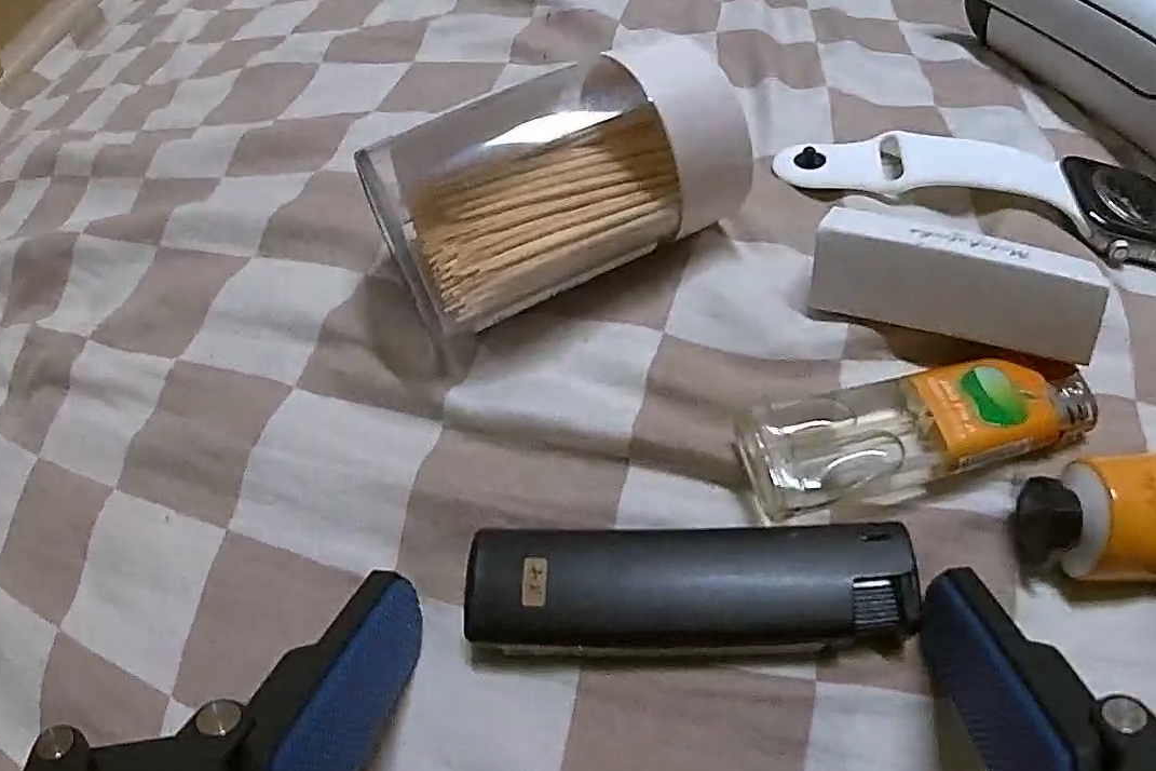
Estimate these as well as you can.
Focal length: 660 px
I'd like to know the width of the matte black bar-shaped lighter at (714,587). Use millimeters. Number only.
21

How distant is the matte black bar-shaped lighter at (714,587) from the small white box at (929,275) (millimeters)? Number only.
77

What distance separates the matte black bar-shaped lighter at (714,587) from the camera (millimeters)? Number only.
105

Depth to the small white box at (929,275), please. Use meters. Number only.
0.129

